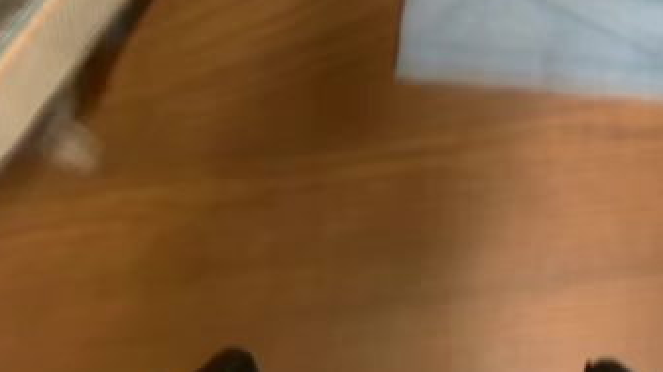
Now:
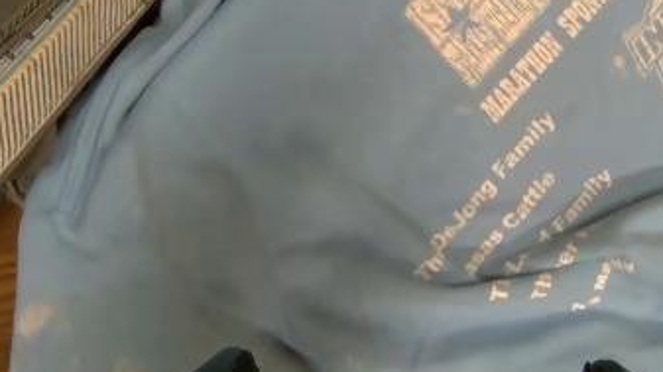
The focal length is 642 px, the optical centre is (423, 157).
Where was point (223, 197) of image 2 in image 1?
[250, 158]
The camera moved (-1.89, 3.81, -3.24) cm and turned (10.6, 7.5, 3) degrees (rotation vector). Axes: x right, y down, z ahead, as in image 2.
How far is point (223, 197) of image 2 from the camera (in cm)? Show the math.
In image 1: (250, 158)
Lens distortion: small
Corrected for the turn = (250, 158) rotated by (-10.6, -7.5, -3) degrees = (155, 293)
Disparity in y = 293 − 197 = 96 px
Pixels from centre = 293 − 157 = 136 px
Depth = (focal length × move down − pixels from centre × move ahead) / disparity = (642 × 3.81 − 136 × (-3.24)) / 96 = (2446.02 − (-440.64)) / 96 = 2886.66 / 96 = 30.1 cm
